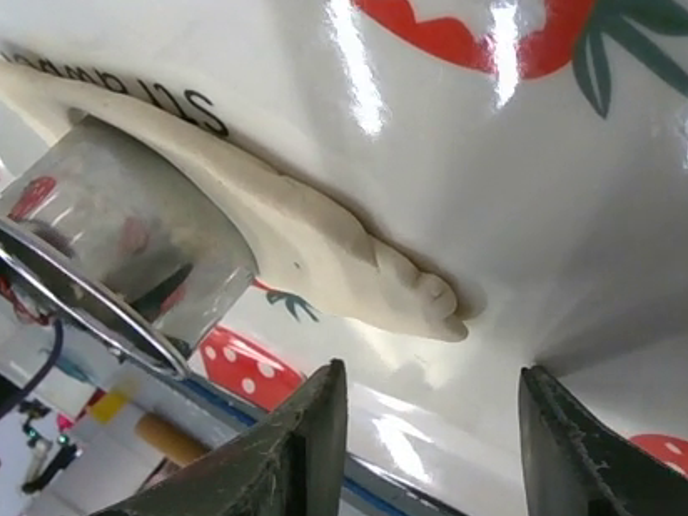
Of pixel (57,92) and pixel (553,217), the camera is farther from pixel (57,92).
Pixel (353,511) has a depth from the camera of 51.2 centimeters.
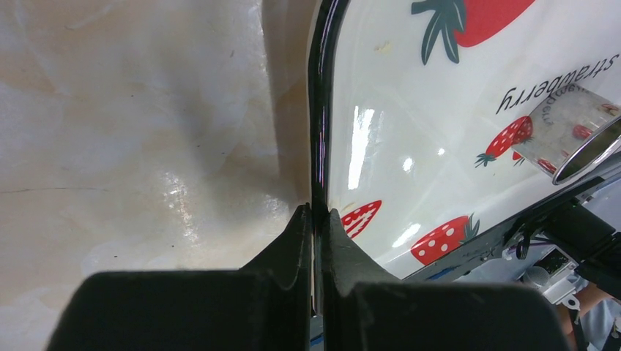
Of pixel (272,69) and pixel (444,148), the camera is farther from pixel (444,148).
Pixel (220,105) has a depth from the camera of 9.9 centimeters.
